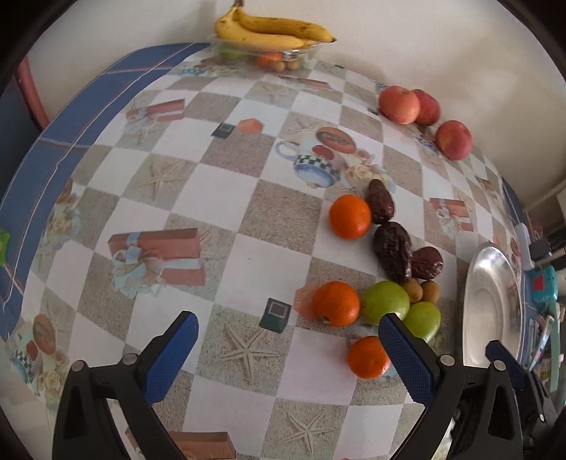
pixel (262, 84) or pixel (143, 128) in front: pixel (143, 128)
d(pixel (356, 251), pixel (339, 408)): 14.5 centimeters
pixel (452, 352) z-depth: 18.1 centimeters
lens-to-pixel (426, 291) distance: 17.8 centimeters
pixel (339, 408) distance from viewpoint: 14.6 centimeters
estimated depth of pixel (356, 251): 19.6 centimeters
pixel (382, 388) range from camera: 15.7 centimeters
